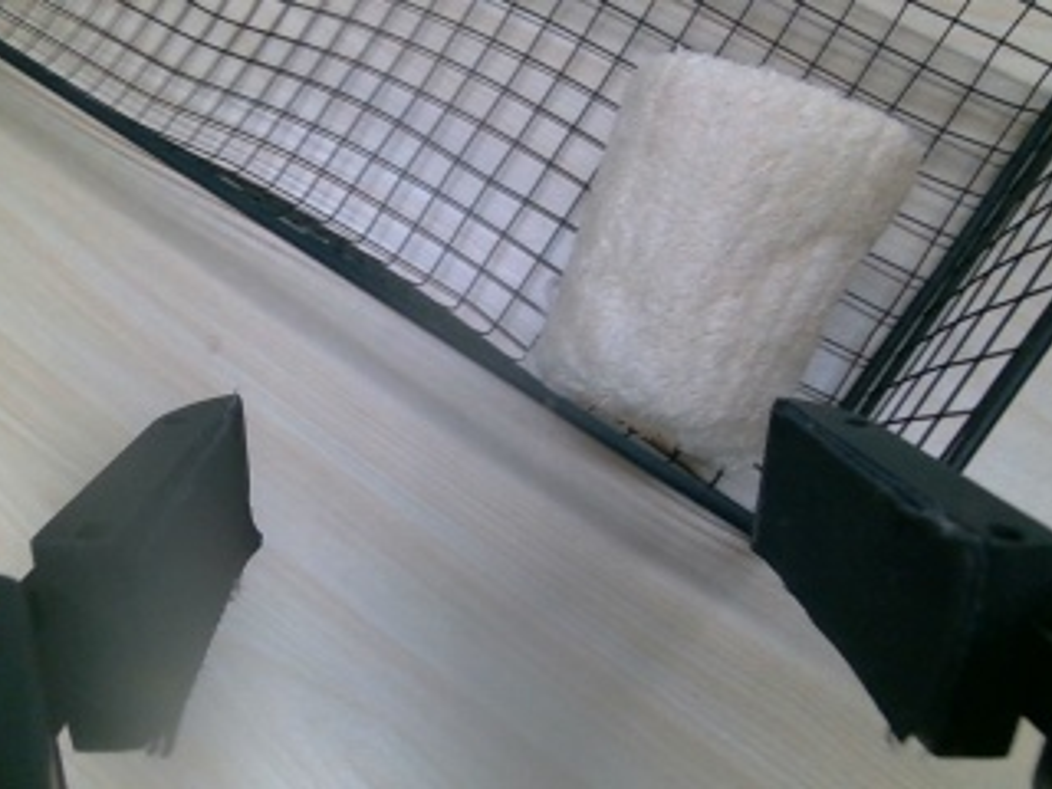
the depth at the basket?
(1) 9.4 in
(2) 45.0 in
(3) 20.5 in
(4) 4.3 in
(1)
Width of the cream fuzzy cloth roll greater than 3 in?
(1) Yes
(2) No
(2)
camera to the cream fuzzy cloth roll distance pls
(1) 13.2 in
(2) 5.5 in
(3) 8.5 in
(2)
